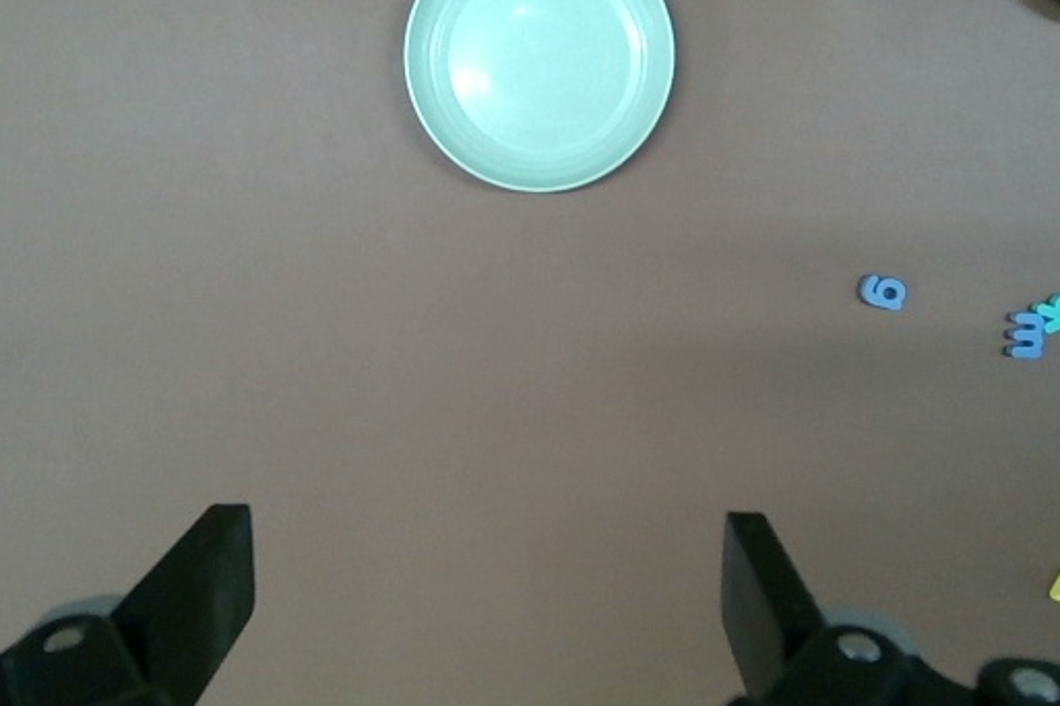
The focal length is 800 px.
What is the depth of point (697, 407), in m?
0.649
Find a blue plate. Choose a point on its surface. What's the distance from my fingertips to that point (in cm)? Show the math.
Where the fingertips would meet: pixel (489, 550), depth ≈ 16.4 cm
Blue plate: pixel (540, 42), depth ≈ 61.1 cm
Forward = object depth − fingertip depth = 61.1 − 16.4 = 44.7 cm
Right of the fingertips ≈ 1.1 cm
Down from the fingertips ≈ -21.9 cm
Straight-line distance = √(forward² + right² + down²) = √(44.7² + 1.1² + (-21.9)²) = 49.8 cm
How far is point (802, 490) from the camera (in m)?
0.658
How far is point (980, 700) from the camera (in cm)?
9.8
